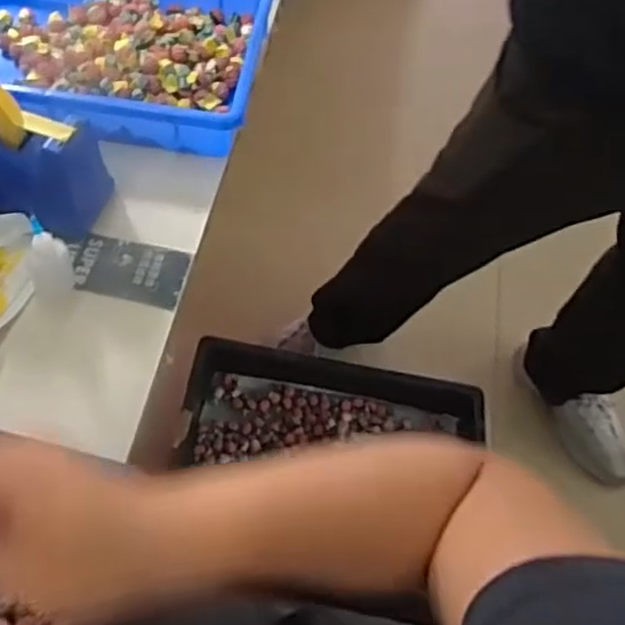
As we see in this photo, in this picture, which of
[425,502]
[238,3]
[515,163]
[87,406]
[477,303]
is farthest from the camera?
[477,303]

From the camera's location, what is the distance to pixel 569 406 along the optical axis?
140.5cm

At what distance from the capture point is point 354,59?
7.021 feet

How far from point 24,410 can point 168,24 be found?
1.440 feet

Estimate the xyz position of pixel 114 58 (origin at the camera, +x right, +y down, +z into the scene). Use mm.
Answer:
(-201, -257, 677)

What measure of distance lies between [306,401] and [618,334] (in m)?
0.513

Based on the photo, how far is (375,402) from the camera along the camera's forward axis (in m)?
1.223

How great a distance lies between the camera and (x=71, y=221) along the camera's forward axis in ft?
1.926

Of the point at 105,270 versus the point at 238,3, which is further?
the point at 238,3

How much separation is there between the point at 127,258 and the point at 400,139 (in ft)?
5.468

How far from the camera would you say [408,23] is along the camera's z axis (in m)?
2.092

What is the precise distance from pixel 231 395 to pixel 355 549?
32.43 inches

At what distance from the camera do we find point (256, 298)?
2386 millimetres

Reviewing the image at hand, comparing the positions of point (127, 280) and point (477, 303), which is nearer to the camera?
point (127, 280)

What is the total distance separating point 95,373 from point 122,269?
0.101 m

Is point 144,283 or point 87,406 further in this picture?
point 144,283

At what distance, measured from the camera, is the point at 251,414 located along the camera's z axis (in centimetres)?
119.5

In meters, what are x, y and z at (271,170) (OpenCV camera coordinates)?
(-0.137, -0.466, 2.287)

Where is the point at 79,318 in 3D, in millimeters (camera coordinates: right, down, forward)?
(-191, 4, 570)

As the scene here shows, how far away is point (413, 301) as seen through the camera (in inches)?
46.17

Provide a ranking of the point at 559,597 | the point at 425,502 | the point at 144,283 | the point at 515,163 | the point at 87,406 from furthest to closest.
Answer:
the point at 515,163 → the point at 144,283 → the point at 87,406 → the point at 425,502 → the point at 559,597

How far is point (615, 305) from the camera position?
3.942ft

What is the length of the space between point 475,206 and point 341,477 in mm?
636
